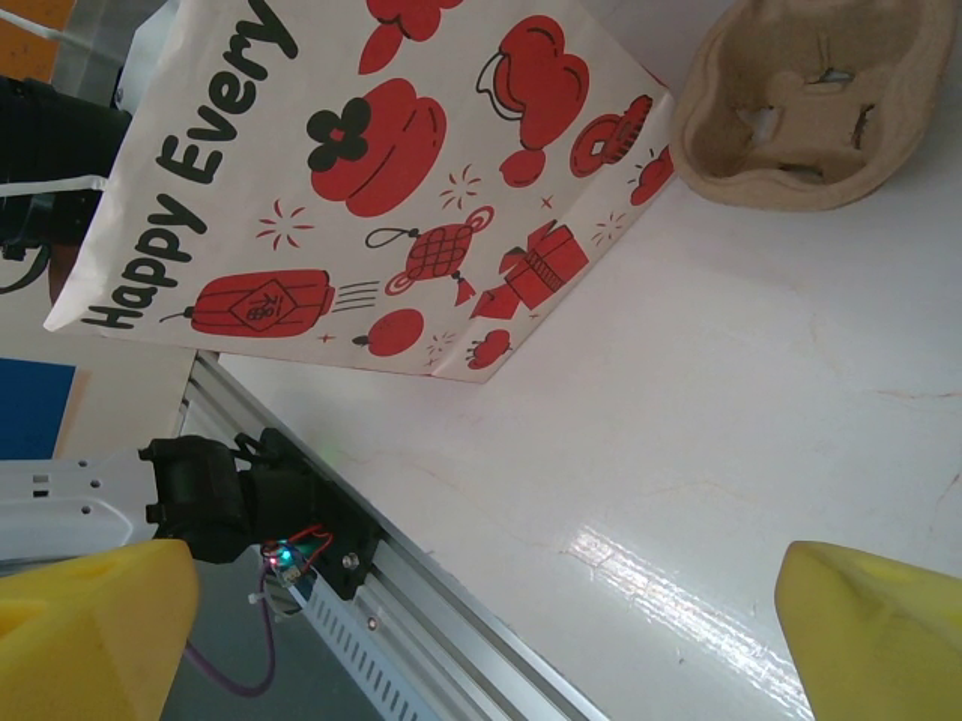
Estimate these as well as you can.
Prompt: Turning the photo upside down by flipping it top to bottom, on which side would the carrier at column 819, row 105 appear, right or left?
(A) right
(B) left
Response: A

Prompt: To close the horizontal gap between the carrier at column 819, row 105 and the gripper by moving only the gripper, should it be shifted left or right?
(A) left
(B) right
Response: B

